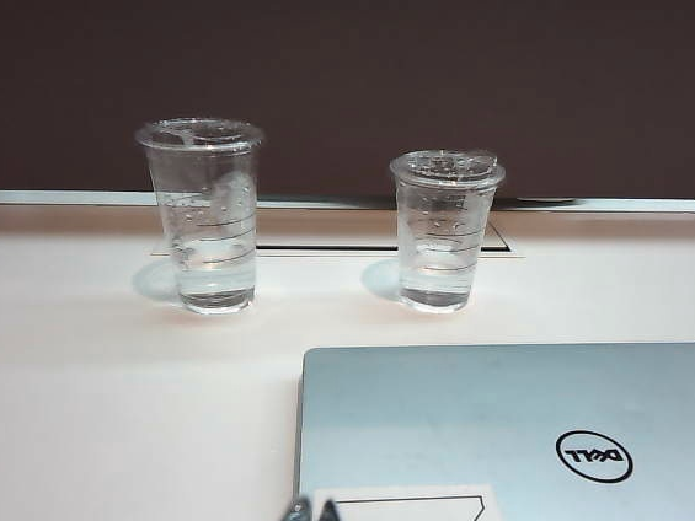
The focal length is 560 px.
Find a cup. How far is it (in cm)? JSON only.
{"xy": [202, 159], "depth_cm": 41.1}
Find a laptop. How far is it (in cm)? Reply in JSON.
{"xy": [611, 449], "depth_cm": 32.0}
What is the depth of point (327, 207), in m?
0.75
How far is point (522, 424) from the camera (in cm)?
33.5
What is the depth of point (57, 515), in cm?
29.1
